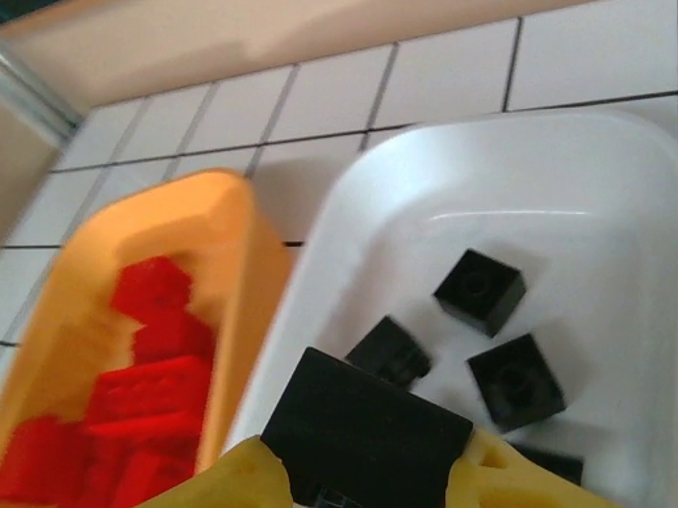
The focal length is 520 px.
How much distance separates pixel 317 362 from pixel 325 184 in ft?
0.98

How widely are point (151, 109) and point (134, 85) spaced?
5.0cm

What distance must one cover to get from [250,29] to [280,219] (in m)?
0.21

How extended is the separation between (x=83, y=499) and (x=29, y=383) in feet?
0.26

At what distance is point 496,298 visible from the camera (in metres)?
0.24

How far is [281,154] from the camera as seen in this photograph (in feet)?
1.38

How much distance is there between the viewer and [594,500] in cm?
6.5

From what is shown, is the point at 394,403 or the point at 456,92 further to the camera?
the point at 456,92

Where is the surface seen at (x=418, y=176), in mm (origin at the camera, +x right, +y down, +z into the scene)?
(43, -42, 283)

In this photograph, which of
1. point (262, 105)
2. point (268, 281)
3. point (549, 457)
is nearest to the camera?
point (549, 457)

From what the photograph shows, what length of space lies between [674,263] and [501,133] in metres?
0.10

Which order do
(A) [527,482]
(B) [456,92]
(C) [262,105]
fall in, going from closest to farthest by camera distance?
(A) [527,482], (B) [456,92], (C) [262,105]

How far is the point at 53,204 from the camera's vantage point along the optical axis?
0.55 m

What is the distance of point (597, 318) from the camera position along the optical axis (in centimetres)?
23.7

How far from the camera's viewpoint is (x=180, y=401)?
0.823 ft

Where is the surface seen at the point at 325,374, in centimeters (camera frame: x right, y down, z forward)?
(-0.2, 2.0, 8.7)

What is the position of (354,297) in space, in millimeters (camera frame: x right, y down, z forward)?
(8, 23, 272)

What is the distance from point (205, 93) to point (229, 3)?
9.7 centimetres

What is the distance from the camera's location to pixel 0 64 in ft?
1.98

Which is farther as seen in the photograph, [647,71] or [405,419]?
[647,71]

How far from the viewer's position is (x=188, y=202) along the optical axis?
35.5 cm

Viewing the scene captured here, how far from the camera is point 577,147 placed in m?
0.24

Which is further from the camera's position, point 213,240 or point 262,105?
point 262,105
